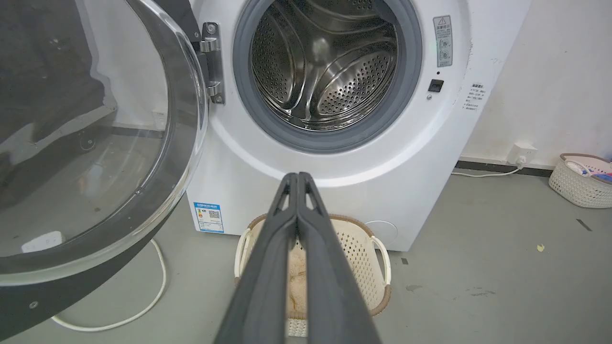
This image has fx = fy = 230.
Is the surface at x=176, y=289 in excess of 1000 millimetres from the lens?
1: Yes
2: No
2

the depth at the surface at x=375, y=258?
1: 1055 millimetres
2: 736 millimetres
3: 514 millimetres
3

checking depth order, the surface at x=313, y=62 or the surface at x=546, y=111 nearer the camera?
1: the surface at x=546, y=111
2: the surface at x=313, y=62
2

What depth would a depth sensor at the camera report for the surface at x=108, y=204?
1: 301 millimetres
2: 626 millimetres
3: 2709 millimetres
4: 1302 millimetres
1

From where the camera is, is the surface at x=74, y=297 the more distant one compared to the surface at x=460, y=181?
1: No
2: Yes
1

